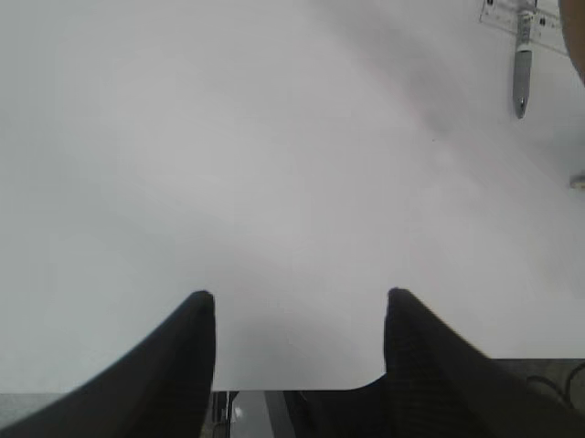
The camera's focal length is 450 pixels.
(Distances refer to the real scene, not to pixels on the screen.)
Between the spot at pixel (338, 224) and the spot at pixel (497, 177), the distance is 6 in.
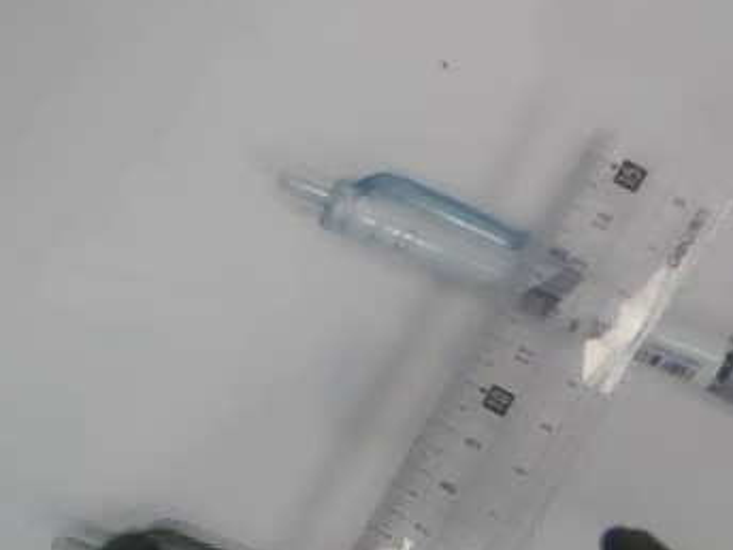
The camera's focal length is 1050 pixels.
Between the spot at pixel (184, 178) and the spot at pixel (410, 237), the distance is 2 in.
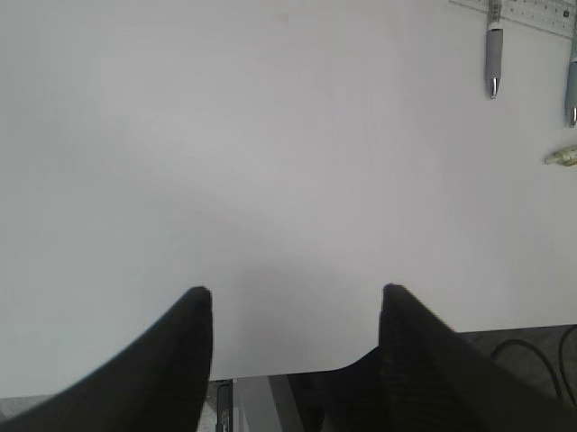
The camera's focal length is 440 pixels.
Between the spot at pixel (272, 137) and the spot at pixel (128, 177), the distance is 4 in.
